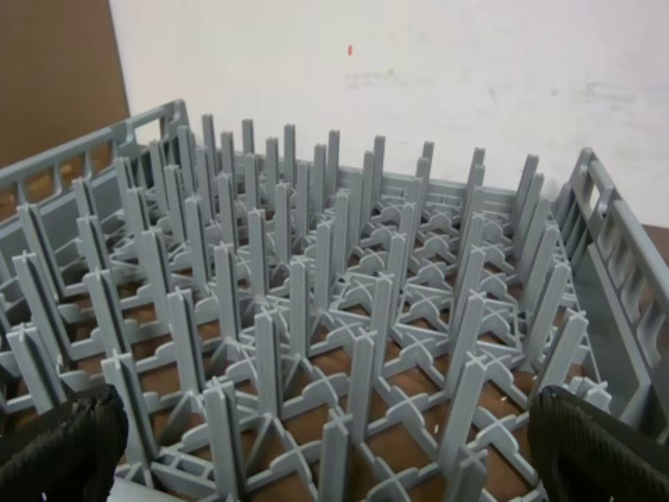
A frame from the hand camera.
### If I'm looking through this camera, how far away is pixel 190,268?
Depth: 41.0 centimetres.

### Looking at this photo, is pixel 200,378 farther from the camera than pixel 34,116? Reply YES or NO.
NO

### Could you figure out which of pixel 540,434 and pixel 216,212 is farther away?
It would be pixel 216,212.

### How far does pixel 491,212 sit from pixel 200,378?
About 40.2 centimetres.

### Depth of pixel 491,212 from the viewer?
Maybe 54.4 centimetres.

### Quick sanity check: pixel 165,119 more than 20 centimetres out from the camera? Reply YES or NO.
YES

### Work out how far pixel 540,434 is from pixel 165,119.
54.8 centimetres or so.

